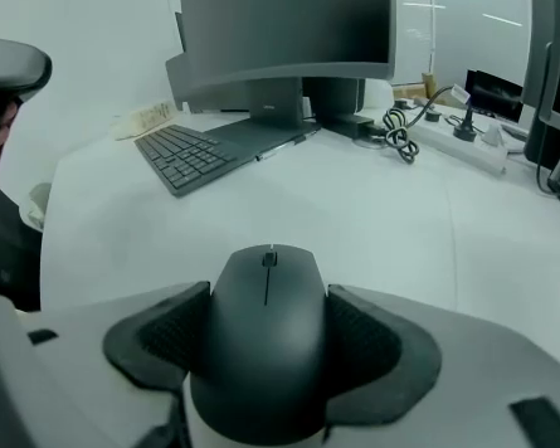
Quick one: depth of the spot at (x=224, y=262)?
From the lens, the spot at (x=224, y=262) is about 14.7 cm away.
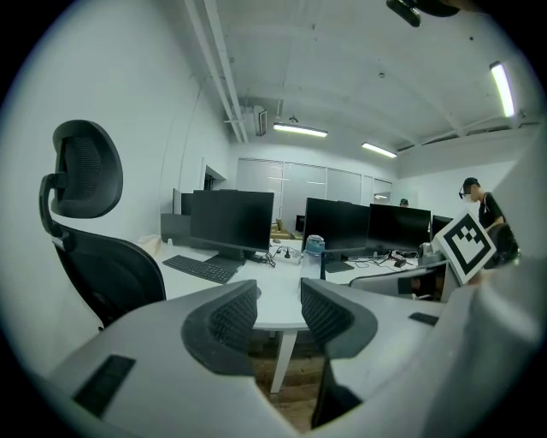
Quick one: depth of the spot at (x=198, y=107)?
From the lens, the spot at (x=198, y=107) is about 136.6 cm away.
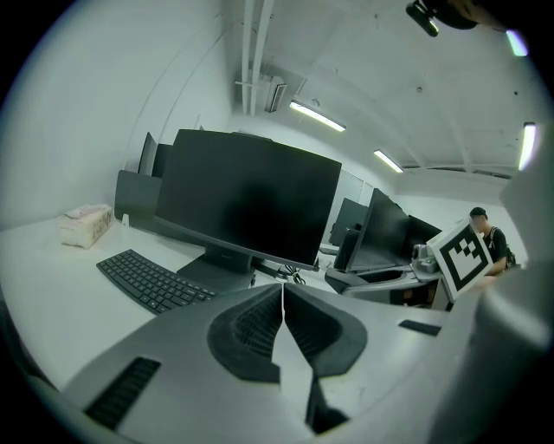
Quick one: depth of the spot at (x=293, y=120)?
From the lens, the spot at (x=293, y=120) is about 261.4 cm away.
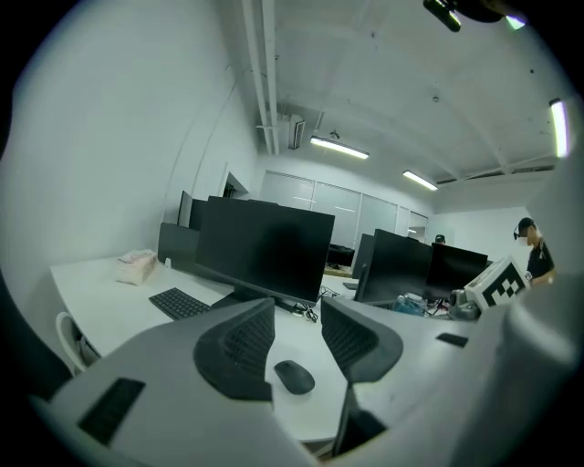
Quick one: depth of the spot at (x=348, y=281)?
From the lens, the spot at (x=348, y=281) is about 118.6 cm away.
